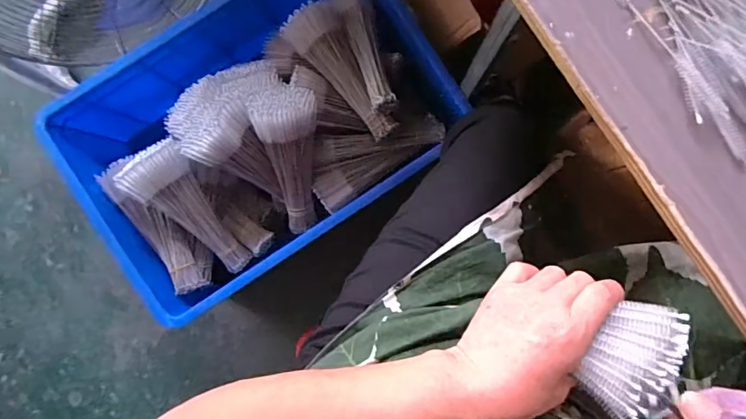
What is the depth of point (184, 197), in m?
0.796
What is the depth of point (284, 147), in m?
0.758
